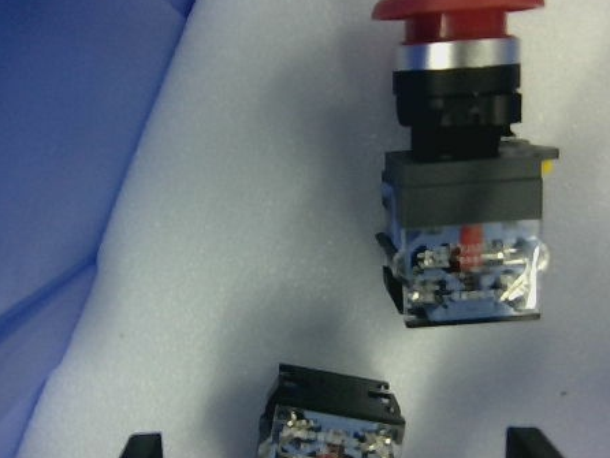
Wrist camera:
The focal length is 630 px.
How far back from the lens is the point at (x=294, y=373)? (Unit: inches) The point at (x=294, y=373) sits about 7.4 inches away.
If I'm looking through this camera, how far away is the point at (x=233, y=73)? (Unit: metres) Depth: 0.178 metres.
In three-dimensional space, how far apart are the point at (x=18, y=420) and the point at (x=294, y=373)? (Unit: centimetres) 8.0 centimetres or so.
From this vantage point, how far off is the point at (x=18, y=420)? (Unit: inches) It's roughly 7.0 inches from the lens.
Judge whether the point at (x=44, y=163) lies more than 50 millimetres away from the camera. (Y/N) Y
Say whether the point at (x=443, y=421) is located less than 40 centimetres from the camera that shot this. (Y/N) Y
